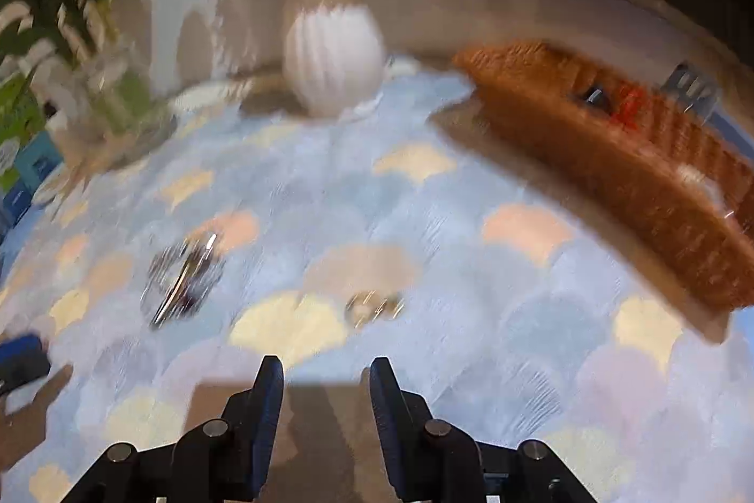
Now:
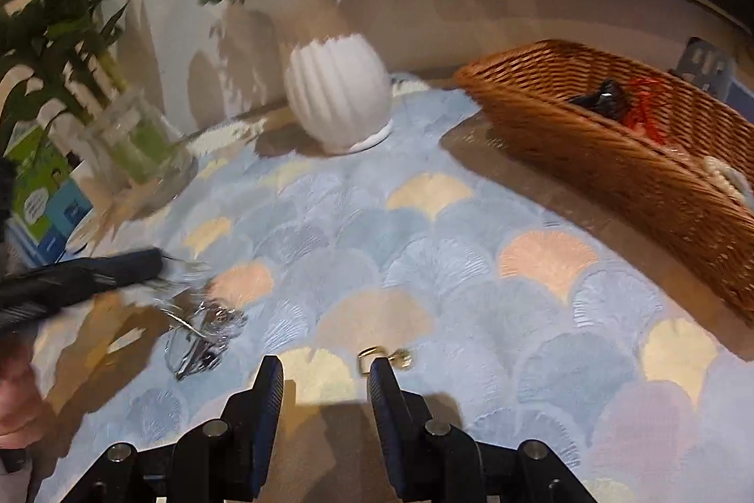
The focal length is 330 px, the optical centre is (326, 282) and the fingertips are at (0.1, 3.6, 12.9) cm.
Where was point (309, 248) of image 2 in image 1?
[294, 203]
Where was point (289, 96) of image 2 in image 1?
[286, 59]
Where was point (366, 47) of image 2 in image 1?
[371, 21]
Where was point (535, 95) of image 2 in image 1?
[527, 88]
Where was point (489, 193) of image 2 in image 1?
[473, 168]
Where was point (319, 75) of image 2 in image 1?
[321, 42]
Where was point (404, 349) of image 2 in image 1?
[391, 300]
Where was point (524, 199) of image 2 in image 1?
[505, 177]
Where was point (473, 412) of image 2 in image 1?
[461, 360]
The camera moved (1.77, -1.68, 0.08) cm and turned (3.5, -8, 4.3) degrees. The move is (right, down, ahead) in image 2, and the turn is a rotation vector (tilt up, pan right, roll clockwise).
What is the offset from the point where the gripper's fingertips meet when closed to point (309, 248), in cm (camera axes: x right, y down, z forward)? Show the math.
Match in image 1: (294, 203)
Lens distortion: small
Corrected for the turn = (294, 203) rotated by (-3.5, 8, -4.3) degrees = (335, 225)
Disparity in x = 335 − 309 = 26 px
Pixels from centre = 335 − 326 = 9 px
Depth = (focal length × move right − pixels from centre × move ahead) / disparity = (330 × 1.77 − 9 × 0.08) / 26 = (584.1 − 0.72) / 26 = 583.38 / 26 = 22.4 cm
Right of the camera = (x − centre x) × depth / focal length = (309 − 326) × 22.4 / 330 = -1.2 cm
Down from the camera = (y − centre y) × depth / focal length = (248 − 282) × 22.4 / 330 = -2.3 cm
Offset = (right, down, depth) − fingertips = (-1.2, -2.3, 22.4) − (0.1, 3.6, 12.9) = (-1.3, -5.9, 9.5) cm
If I closed now, would that point be between the fingertips? no
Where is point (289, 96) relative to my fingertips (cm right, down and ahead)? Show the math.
Match in image 1: (286, 59)
Lens distortion: too large to triangulate
Estimated depth ≈ 25.8 cm
Right of the camera ≈ -3.3 cm
Down from the camera ≈ -16.5 cm
Offset = (right, down, depth) − fingertips = (-3.3, -16.5, 25.8) − (0.1, 3.6, 12.9) = (-3.4, -20.1, 12.9) cm
If I closed now, would that point be between the fingertips? no
